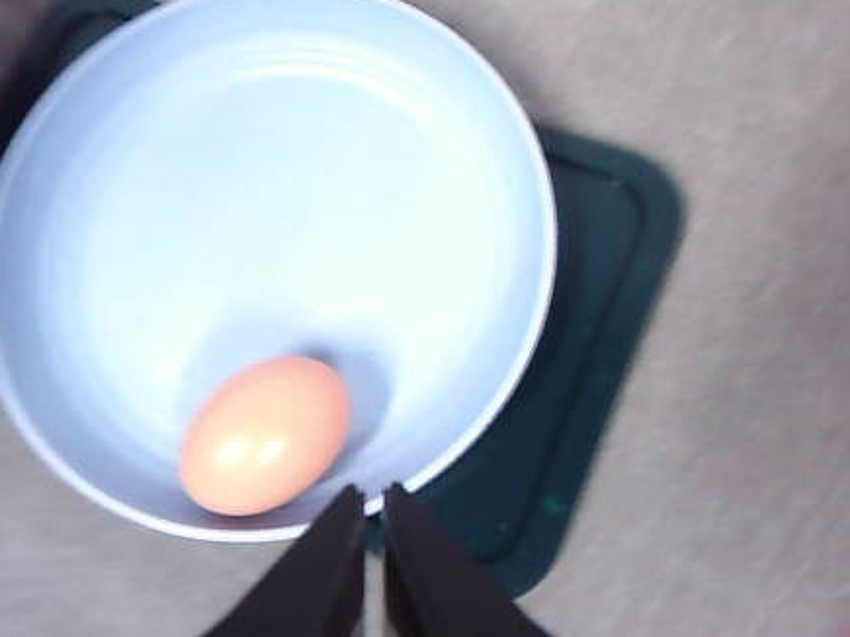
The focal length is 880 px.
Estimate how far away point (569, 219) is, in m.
0.318
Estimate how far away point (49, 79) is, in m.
0.366
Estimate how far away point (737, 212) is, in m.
0.314
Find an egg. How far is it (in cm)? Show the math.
Position in the image: (268, 432)
Edges: (198, 503), (332, 369)
Size in pixels = sqrt((332 - 198)^2 + (503 - 369)^2) = 190 px
True size ≈ 5.8 cm
Depth = focal length * true size / size in pixels = 880 * 5.8 / 190 = 26.9 cm
